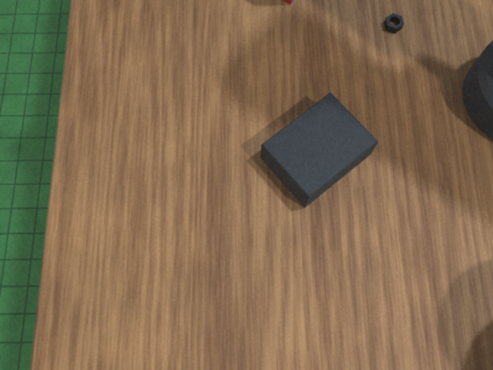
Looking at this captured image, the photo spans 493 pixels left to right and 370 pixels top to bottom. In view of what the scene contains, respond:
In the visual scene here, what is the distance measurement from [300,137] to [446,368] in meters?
0.17

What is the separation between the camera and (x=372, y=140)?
13.81 inches

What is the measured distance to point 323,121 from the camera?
13.99 inches

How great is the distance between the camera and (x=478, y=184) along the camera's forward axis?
368 millimetres

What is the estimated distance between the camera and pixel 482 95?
14.08 inches

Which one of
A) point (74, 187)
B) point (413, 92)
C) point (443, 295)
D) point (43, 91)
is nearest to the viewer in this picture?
point (443, 295)

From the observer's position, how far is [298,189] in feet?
1.13

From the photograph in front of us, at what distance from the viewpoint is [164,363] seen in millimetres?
329

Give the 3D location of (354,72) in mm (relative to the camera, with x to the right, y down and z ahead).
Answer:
(83, -86, 397)

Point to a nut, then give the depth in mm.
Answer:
[394,19], 409 mm

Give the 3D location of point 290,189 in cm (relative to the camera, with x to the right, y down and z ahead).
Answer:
(3.0, 0.3, 36.2)

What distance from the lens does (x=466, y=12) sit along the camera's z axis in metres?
0.41

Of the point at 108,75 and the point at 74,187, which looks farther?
the point at 108,75

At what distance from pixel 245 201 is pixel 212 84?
0.315 feet

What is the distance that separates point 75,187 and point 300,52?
19.7 centimetres

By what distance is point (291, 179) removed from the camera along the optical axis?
34.4 centimetres

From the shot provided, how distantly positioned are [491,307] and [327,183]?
134 mm
